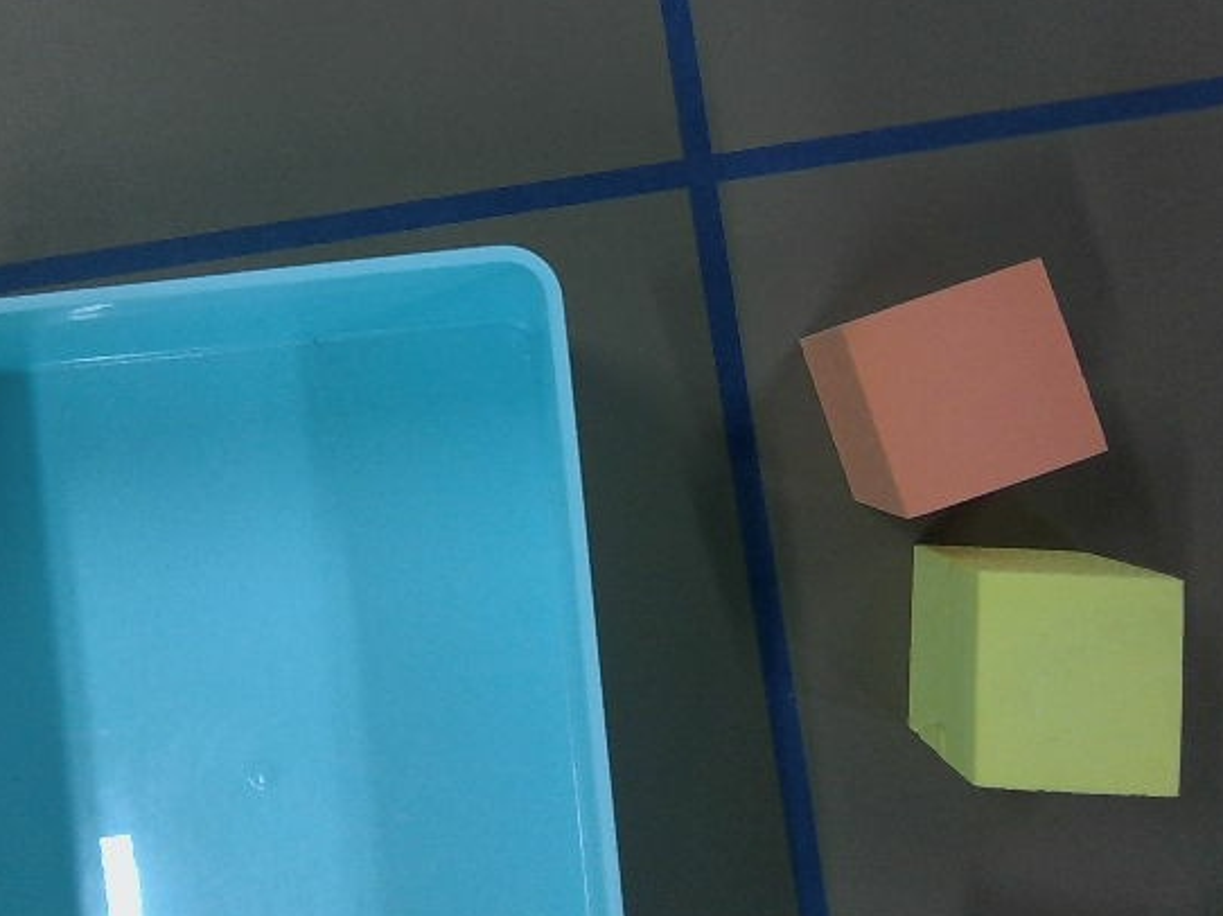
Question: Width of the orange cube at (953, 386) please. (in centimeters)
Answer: 7.8 cm.

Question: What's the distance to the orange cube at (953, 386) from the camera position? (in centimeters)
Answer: 31.4 cm.

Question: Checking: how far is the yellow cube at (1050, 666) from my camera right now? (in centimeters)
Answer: 31.2 cm.

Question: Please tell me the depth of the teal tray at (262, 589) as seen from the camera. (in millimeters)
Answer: 374 mm.

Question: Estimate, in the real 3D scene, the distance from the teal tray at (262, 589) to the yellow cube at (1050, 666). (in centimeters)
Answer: 25.8 cm.

